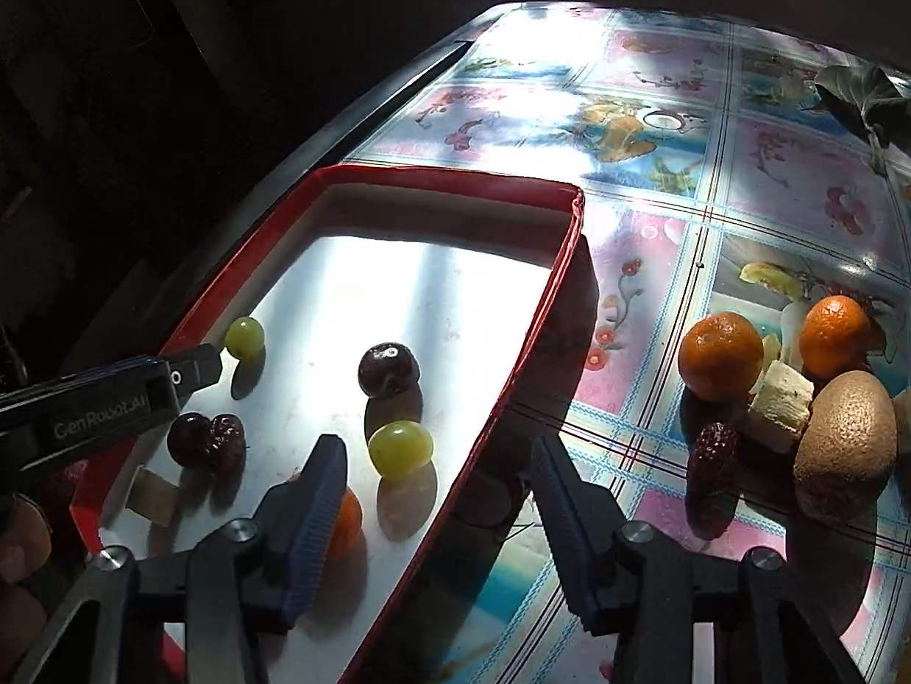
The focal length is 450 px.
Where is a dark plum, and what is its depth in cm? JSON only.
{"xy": [386, 369], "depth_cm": 19.8}
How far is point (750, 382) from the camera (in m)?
0.143
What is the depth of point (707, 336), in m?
0.154
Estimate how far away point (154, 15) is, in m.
1.154
